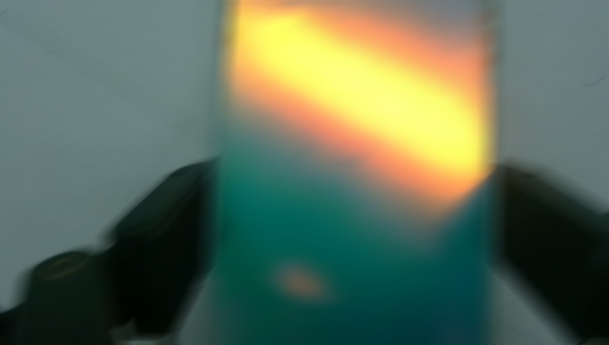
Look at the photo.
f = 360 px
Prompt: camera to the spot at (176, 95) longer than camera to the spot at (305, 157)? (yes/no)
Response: Yes

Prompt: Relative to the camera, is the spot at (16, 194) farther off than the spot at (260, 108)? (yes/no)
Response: Yes

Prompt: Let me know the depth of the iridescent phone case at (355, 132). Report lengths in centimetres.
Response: 8.3 cm

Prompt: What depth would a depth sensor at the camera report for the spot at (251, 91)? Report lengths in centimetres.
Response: 8.5 cm

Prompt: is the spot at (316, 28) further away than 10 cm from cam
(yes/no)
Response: No

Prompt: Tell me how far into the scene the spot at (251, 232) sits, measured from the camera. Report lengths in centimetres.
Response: 8.4 cm

